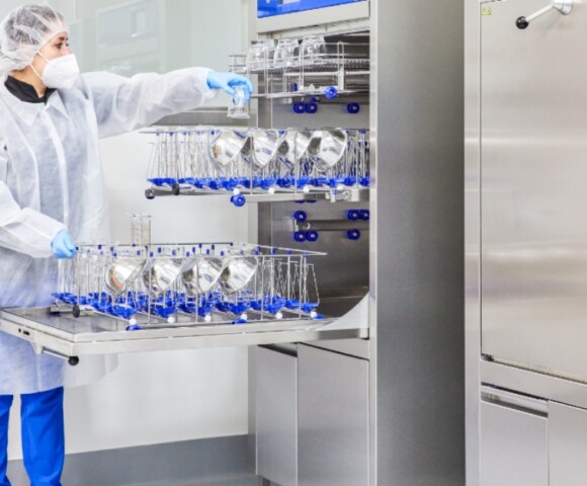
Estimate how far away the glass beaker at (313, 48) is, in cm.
329.5
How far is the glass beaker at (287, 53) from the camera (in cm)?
333.4
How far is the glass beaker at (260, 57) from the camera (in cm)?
339.1
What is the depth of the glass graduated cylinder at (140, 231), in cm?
378.5
